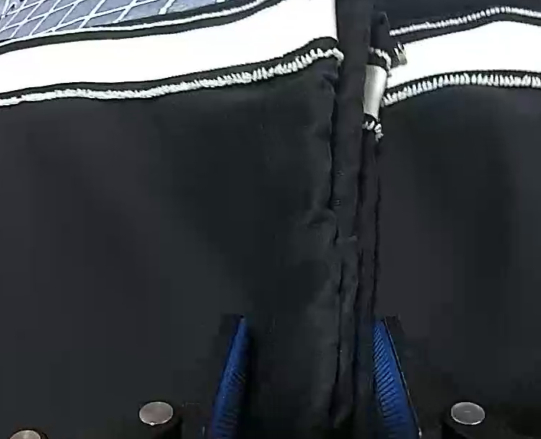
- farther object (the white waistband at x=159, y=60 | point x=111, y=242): the white waistband at x=159, y=60
